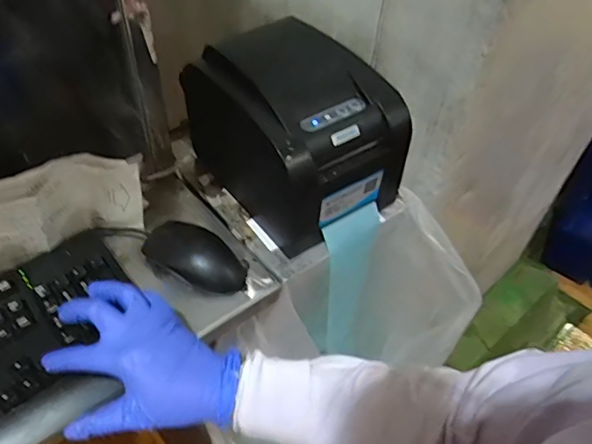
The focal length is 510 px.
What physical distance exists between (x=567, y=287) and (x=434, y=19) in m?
1.505

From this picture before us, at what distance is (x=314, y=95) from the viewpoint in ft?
1.668

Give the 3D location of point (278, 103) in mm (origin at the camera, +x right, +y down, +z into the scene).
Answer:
(-18, -110, 485)

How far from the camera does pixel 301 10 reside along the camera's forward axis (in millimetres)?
751

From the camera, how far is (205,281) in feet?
1.656

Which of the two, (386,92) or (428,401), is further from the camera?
(386,92)

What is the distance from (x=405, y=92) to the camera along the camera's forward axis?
70.4cm

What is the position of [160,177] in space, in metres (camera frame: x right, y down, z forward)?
(-0.164, -0.053, 0.603)

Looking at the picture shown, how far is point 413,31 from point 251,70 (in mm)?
245

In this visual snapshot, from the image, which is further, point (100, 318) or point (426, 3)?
point (426, 3)

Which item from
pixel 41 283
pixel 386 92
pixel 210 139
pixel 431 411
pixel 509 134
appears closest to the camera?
pixel 431 411

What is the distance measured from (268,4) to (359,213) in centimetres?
40.3

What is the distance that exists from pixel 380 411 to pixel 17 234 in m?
0.359

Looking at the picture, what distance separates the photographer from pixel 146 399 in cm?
37.4

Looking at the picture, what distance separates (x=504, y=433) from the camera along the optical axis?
0.341 m

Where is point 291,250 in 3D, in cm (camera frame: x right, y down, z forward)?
(-0.6, 3.1, 54.6)

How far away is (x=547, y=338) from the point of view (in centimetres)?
175.1

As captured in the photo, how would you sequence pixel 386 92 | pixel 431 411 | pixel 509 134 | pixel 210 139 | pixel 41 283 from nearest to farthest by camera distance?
pixel 431 411
pixel 41 283
pixel 386 92
pixel 210 139
pixel 509 134

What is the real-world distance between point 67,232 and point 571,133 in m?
1.141

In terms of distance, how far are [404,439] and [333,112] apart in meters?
0.293

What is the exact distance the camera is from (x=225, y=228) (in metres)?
0.575

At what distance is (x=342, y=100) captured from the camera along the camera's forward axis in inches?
20.40

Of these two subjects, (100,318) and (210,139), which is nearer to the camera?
(100,318)
